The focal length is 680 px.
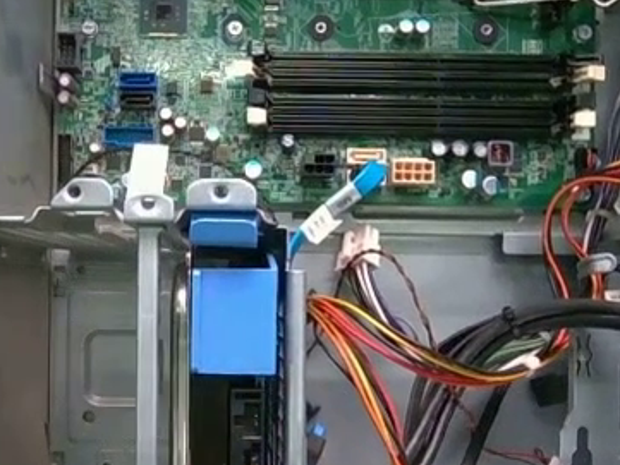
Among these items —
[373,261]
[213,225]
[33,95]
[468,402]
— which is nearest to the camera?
[213,225]

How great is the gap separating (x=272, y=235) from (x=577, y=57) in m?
0.208

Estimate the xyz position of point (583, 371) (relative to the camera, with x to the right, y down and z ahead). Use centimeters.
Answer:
(10.6, 5.5, 27.7)

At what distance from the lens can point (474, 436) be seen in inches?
12.69

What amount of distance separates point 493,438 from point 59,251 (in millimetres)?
224

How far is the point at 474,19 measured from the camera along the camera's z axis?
0.327 metres

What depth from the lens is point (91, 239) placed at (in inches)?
9.75

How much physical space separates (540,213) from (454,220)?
4.0cm

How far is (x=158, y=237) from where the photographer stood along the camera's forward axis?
0.170 metres

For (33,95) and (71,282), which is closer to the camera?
(33,95)

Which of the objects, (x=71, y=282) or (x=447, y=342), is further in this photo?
(x=71, y=282)

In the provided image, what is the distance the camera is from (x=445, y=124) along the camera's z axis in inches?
12.46

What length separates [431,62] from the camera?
0.317 metres

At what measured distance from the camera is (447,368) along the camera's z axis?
25.6 cm

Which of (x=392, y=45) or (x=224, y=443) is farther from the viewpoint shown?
(x=392, y=45)

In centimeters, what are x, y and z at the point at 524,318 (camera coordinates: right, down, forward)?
(8.2, 3.4, 27.4)

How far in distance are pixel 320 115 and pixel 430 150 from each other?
0.051 metres

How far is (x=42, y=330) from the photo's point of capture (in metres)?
0.289

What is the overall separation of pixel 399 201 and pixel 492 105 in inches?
2.29

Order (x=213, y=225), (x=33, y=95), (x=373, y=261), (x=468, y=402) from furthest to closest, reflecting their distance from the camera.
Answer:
(x=468, y=402), (x=373, y=261), (x=33, y=95), (x=213, y=225)

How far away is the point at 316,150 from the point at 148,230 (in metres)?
0.155

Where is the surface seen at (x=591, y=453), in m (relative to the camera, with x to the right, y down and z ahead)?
(0.110, 0.087, 0.276)

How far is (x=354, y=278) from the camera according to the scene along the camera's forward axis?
30.7cm
